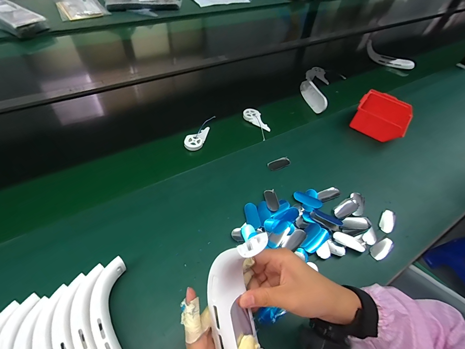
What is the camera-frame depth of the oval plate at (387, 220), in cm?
50.0
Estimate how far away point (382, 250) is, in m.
0.46
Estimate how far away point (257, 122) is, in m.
0.67
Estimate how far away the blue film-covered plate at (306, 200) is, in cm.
51.5
